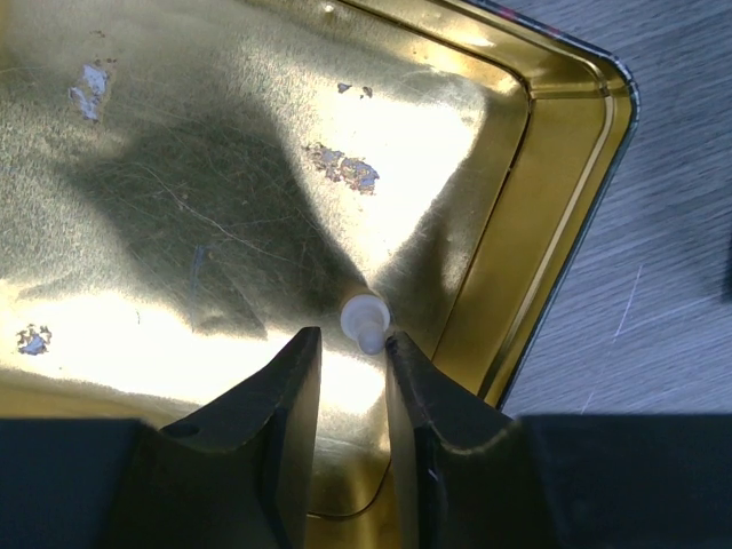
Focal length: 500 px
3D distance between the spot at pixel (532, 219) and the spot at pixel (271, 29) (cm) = 8.8
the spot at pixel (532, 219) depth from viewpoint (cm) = 13.5
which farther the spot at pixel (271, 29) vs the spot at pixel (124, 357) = spot at pixel (124, 357)
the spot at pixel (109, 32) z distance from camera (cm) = 13.0
